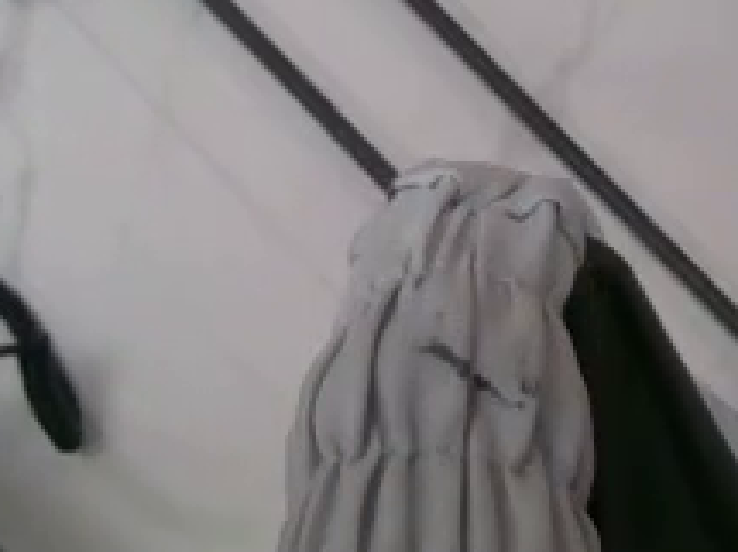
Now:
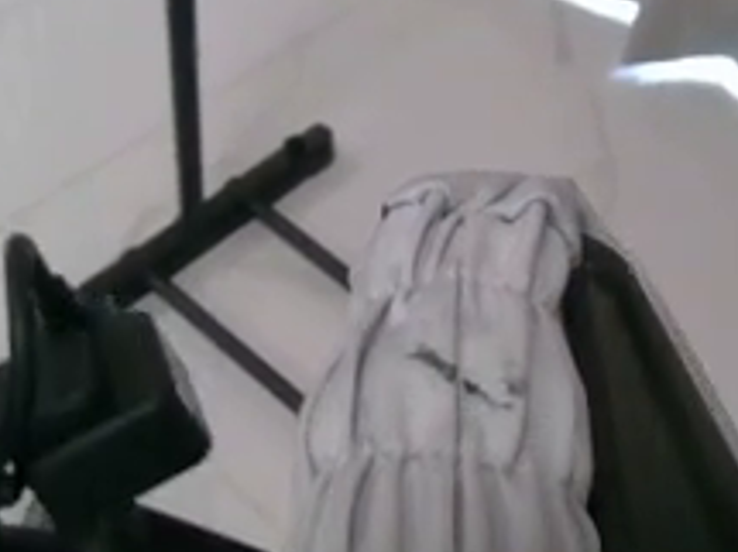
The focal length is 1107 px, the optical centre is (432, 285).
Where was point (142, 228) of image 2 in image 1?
out of view
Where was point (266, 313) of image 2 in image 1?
out of view
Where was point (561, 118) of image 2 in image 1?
out of view
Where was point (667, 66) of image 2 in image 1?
out of view
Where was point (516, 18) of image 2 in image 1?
out of view
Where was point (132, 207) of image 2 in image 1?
out of view
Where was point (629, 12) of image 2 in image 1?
out of view
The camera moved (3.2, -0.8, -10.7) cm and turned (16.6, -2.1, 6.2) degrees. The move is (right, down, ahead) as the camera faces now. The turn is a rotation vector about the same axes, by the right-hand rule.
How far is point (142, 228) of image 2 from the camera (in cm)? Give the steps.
In image 1: out of view, so can't triangulate
Depth by eye ≈ 116.9 cm
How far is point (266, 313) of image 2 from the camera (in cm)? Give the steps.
In image 1: out of view, so can't triangulate
Depth by eye ≈ 112.7 cm
